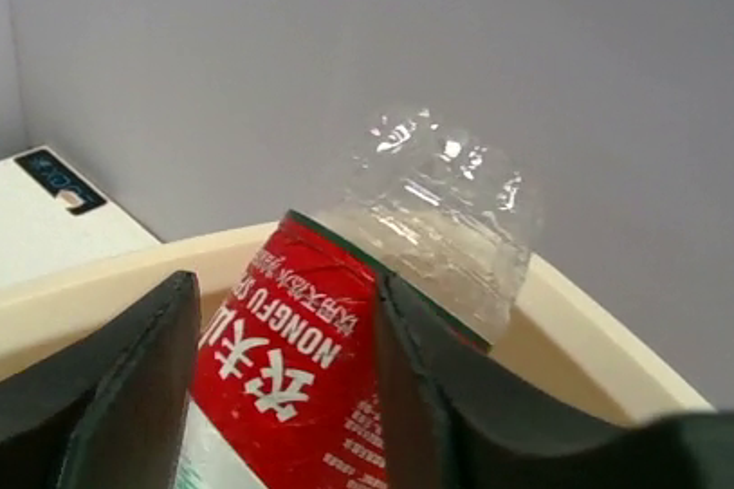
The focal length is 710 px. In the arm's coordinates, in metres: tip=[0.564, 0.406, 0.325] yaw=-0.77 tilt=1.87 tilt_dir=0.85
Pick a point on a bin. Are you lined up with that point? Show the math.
Bin: at (563, 343)
Where the gripper would land, going straight down: (283, 298)
Offset right in the picture ≈ 0.080 m
Offset up in the picture ≈ 0.029 m, ignoring height (the point only appears below the landing spot because of the viewpoint)
Picture right, in the arm's axes = (cos(yaw), sin(yaw)) = (cos(-0.77), sin(-0.77)) = (0.718, -0.696)
Picture up, in the arm's axes = (-sin(yaw), cos(yaw)) = (0.696, 0.718)
Move = offset right × picture right + offset up × picture up = 0.080 × (0.718, -0.696) + 0.029 × (0.696, 0.718) = (0.078, -0.035) m
New position = tip + move = (0.564, 0.406) + (0.078, -0.035) = (0.642, 0.371) m
Distance to move = √(0.078² + (-0.035)²) = 0.085 m
Lined up (within 0.02 m)? 0.085 ≥ 0.02, so no
